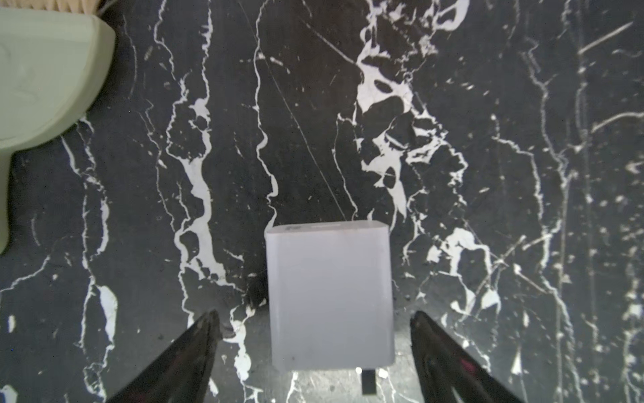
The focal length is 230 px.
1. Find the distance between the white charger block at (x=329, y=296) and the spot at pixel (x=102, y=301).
12 cm.
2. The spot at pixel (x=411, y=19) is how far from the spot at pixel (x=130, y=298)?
19 cm.
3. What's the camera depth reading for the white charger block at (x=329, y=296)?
9 cm.
